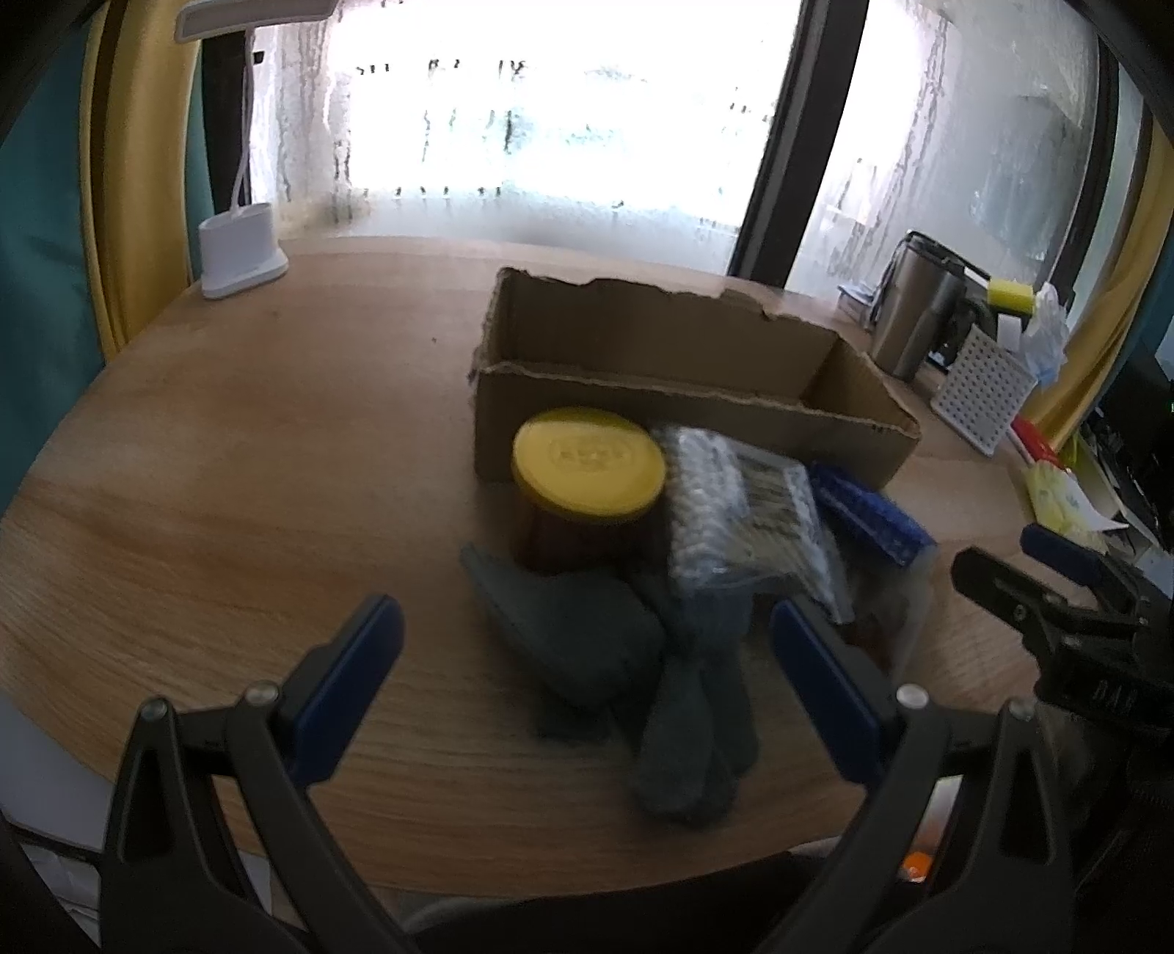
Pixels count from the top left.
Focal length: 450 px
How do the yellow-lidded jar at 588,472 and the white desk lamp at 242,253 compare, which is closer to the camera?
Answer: the yellow-lidded jar
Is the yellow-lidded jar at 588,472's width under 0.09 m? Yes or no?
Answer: yes
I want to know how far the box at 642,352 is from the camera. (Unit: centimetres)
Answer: 31.2 cm
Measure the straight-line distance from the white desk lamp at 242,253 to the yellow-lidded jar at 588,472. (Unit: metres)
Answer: 0.465 m
